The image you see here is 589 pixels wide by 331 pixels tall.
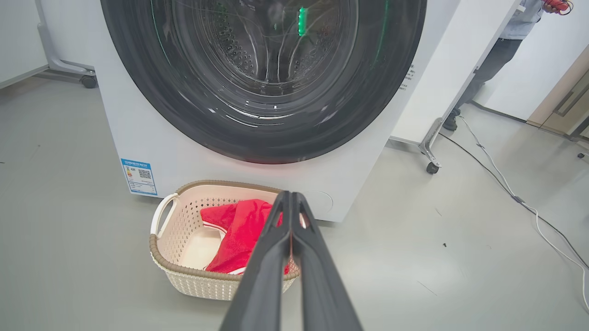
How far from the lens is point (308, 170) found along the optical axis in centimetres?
53.3

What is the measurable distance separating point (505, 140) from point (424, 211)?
1.753 metres

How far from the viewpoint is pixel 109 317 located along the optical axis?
382mm

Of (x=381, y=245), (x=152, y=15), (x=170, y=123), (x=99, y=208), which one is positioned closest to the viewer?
(x=152, y=15)

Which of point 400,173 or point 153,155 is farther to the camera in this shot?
point 400,173

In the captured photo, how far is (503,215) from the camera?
0.958 m

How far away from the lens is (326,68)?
410mm

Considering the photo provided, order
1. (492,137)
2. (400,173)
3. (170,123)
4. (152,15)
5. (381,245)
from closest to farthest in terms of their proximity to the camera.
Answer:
(152,15), (170,123), (381,245), (400,173), (492,137)

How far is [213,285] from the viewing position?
37.7 cm

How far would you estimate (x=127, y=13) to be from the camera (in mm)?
324

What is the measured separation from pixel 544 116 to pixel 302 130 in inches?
153.46

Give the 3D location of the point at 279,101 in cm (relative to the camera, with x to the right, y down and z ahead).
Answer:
(-3.2, -15.1, 45.6)

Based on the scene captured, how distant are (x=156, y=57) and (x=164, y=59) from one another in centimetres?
1.2

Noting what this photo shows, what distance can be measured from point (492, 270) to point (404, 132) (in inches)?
27.24

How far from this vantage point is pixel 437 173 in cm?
112.4

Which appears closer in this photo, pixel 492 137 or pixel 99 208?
pixel 99 208

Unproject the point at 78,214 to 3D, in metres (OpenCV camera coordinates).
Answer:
(-0.515, 0.091, 0.515)

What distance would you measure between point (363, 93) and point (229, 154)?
0.277m

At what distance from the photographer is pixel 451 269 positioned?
658 mm

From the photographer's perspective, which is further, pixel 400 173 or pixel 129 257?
pixel 400 173

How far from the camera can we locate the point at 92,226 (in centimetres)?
50.1

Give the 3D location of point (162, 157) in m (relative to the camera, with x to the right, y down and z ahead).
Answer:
(-0.298, -0.041, 0.501)

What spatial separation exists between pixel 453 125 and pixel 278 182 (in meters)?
1.801
